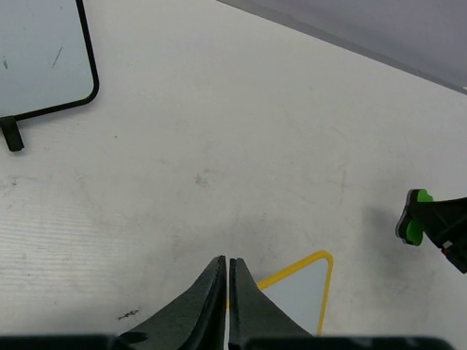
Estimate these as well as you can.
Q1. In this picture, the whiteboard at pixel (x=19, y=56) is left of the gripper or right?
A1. Hmm, left.

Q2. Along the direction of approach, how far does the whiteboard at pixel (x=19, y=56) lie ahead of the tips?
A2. Something like 229mm.

